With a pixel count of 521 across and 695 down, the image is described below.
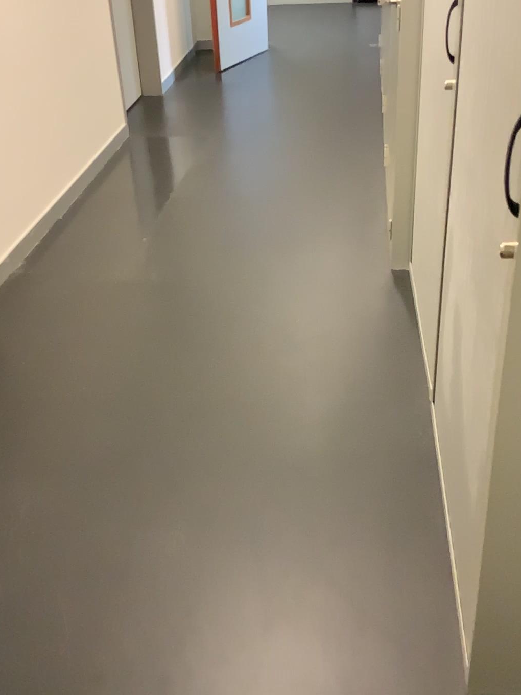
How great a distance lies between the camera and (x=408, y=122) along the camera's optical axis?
2950 millimetres

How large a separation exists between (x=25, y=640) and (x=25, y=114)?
253 cm

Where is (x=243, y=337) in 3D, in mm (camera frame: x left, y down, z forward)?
(60, -38, 2926)

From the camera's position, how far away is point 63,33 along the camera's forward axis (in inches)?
160

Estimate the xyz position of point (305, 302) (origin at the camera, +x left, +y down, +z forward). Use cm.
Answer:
(-17, -17, 313)

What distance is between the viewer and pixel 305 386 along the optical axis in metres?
2.62

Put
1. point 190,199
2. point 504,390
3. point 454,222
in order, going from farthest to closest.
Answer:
point 190,199
point 454,222
point 504,390

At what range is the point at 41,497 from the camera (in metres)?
2.21

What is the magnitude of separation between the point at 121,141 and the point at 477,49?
11.9 feet

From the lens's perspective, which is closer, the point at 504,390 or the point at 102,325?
the point at 504,390

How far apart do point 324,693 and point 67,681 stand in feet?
1.76

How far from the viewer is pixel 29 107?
3655 mm

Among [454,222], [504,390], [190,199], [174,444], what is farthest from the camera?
[190,199]

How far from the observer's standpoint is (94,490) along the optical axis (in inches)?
87.9

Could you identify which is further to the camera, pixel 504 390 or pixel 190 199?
pixel 190 199

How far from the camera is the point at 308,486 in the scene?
7.25 feet

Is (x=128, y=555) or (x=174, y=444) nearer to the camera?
(x=128, y=555)

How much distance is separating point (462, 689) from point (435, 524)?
475 mm

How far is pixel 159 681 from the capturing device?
169 cm

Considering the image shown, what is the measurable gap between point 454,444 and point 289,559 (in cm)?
49

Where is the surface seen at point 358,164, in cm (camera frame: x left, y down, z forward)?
(-55, -103, 457)

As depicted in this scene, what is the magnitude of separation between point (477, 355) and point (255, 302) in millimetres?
1693

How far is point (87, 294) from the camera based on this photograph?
3288 mm
